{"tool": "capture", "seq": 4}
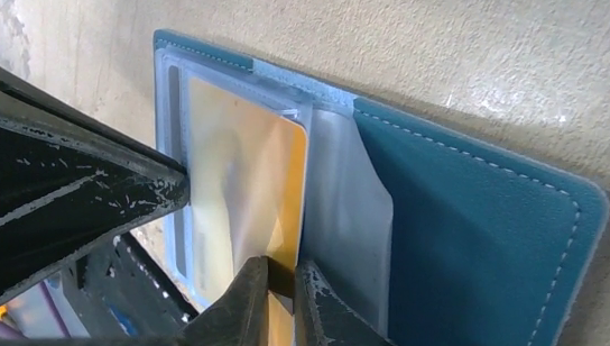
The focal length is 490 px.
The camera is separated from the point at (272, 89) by 13.7 cm.
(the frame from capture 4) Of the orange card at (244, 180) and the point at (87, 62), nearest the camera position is the orange card at (244, 180).
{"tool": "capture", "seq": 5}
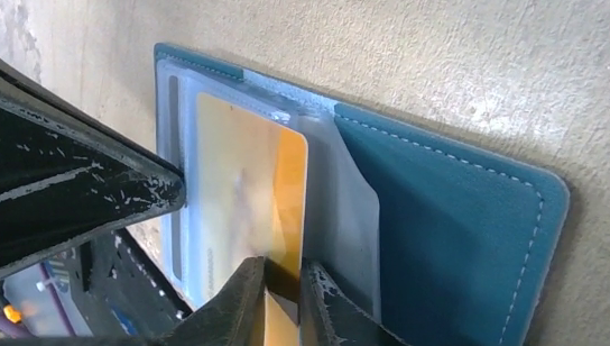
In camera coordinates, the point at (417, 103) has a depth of 11.1 cm.
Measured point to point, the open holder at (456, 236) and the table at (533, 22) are 4.6 cm apart.
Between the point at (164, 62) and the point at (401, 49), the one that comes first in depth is the point at (401, 49).
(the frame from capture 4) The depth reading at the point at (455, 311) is 11.2 cm.
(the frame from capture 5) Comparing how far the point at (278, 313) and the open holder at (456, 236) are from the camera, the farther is the point at (278, 313).
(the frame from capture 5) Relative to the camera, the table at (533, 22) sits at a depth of 8.8 cm.
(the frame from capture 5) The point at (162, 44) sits 18.9 cm from the camera.
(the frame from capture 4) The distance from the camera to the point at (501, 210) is 9.9 cm.
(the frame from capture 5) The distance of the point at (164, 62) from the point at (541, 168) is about 13.9 cm.
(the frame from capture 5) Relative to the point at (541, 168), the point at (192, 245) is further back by 9.1 cm.
